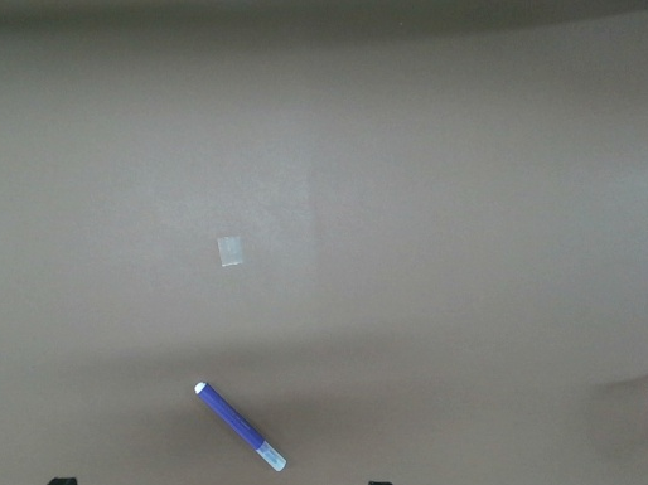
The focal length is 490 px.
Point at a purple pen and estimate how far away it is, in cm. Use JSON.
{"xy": [204, 391], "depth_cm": 53.9}
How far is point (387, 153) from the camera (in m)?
0.51
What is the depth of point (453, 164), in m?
0.52
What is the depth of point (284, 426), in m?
0.55
